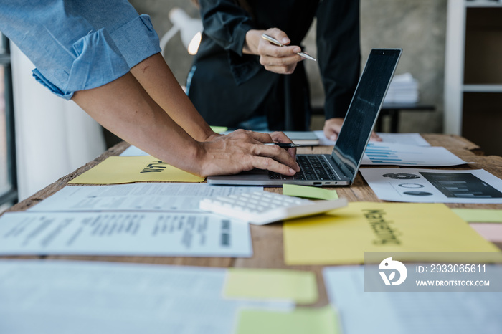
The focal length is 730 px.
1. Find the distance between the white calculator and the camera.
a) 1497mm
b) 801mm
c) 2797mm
b)
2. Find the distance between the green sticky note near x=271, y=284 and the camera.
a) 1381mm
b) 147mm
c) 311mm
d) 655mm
d)
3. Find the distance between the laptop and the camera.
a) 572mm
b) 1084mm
b)
